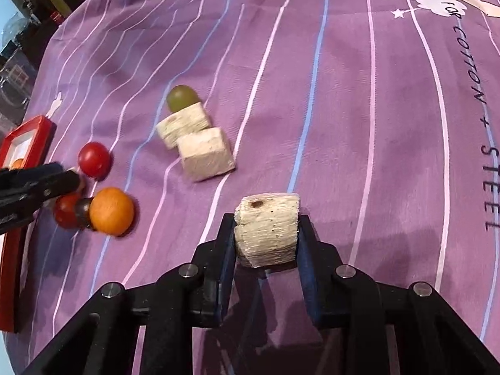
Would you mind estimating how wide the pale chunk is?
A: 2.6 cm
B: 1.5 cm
A: 2.6 cm
